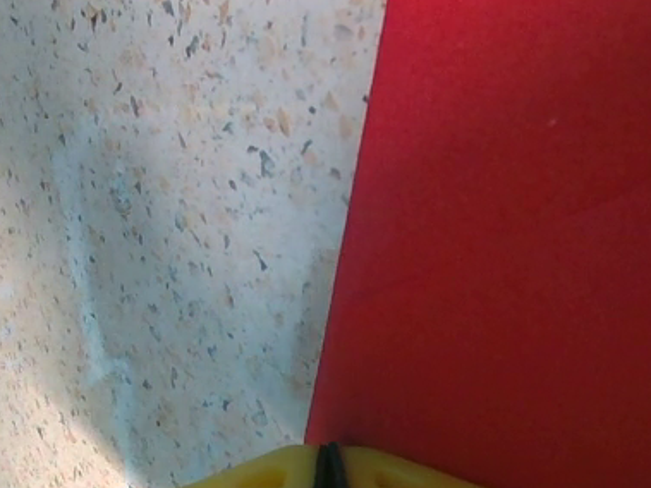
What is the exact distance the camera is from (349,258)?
83mm

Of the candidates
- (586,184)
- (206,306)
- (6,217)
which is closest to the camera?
(586,184)

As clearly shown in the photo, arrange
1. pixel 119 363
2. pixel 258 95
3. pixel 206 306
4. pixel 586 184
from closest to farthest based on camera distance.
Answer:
pixel 586 184
pixel 258 95
pixel 206 306
pixel 119 363

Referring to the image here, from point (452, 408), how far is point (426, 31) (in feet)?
0.135

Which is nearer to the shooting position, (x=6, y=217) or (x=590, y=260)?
(x=590, y=260)

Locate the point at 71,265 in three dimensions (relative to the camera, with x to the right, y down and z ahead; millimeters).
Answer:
(-60, 5, 157)

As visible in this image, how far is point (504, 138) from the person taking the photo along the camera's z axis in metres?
0.064

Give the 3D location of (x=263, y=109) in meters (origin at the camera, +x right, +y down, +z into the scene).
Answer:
(-0.008, -0.018, 0.091)

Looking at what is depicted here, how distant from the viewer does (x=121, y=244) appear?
135 mm

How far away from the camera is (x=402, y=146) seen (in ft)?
0.239

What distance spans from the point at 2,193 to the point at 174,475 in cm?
9.3

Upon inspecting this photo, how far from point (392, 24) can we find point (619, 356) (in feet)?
0.129

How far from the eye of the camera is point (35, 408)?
0.678 ft

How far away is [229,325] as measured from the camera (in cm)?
11.1

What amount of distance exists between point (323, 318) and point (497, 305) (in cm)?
3.0

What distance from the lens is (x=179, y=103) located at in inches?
4.18

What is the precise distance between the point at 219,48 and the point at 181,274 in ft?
0.138

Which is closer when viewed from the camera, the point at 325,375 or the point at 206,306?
the point at 325,375

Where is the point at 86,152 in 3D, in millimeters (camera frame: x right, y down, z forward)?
(-49, -19, 136)

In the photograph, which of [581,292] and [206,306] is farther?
[206,306]

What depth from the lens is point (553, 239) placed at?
0.205ft

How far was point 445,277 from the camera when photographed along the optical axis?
0.073 meters

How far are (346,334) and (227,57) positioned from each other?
42 mm
